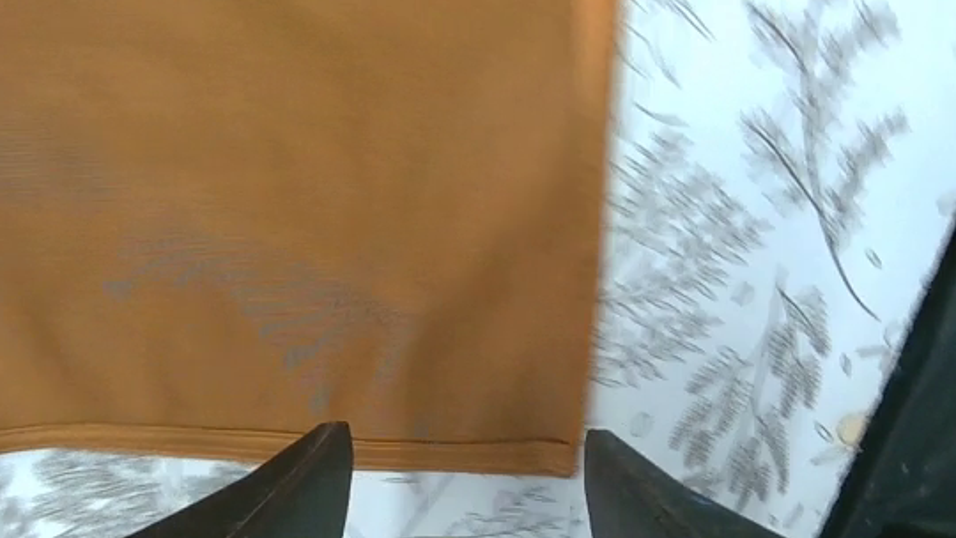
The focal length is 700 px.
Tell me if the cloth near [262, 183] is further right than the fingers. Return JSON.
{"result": false}
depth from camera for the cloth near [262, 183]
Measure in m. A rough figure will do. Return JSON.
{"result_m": 0.19}
